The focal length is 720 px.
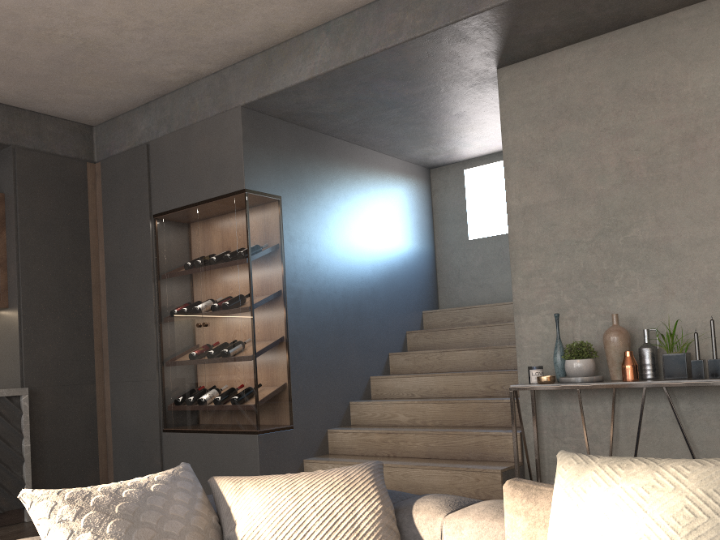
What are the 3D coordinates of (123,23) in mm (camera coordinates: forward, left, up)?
(4296, 1388, 1437)

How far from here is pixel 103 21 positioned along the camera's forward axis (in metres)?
4.25

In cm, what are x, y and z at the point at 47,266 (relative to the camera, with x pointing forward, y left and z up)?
(540, 238, 3)

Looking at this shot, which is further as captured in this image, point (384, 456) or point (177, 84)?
point (177, 84)

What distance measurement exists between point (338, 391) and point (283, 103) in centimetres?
209

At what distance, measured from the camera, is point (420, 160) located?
649cm

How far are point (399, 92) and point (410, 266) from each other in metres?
1.86

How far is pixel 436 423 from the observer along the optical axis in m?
4.93

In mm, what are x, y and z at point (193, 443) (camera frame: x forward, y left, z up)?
(4969, 1182, -1232)

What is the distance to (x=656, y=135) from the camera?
13.0 ft

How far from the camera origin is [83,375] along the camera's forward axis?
550 cm

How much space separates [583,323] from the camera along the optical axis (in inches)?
162

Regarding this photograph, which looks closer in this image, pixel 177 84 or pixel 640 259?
pixel 640 259

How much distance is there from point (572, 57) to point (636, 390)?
1931 mm

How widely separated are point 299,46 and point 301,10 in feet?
1.04

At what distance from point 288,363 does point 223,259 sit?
2.78ft

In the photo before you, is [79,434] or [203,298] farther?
[79,434]

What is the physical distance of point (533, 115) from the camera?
14.4 ft

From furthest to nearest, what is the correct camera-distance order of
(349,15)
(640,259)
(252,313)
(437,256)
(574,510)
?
(437,256) > (252,313) > (349,15) > (640,259) > (574,510)

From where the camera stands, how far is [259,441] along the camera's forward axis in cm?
460

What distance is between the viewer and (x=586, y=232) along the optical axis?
163 inches

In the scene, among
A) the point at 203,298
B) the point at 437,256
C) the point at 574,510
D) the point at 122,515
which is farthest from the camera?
the point at 437,256

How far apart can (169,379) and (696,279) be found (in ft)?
11.6
